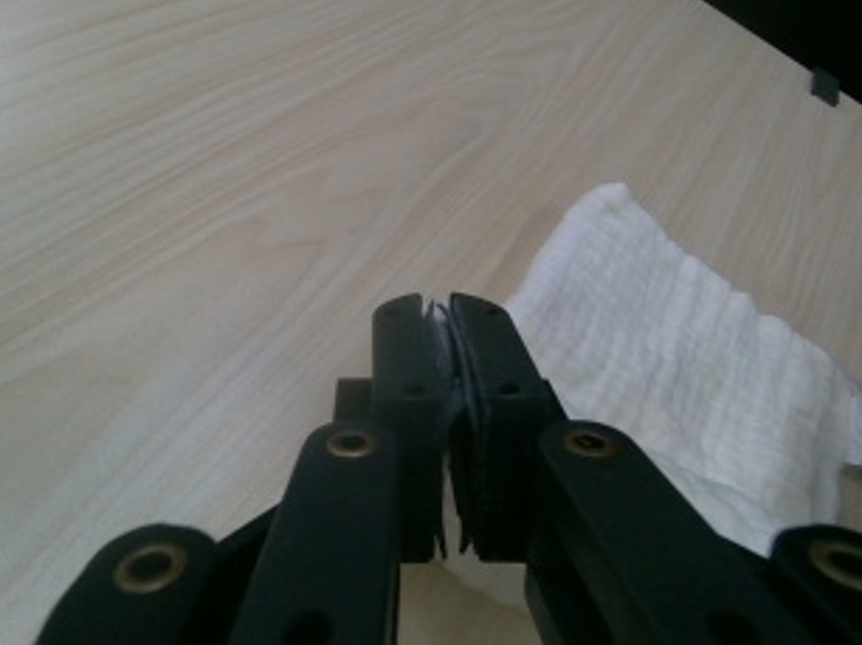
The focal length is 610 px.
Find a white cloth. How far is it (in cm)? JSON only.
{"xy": [666, 359], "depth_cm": 24.1}
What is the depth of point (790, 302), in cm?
28.9
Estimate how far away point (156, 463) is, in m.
0.16
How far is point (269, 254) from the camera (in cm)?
21.2
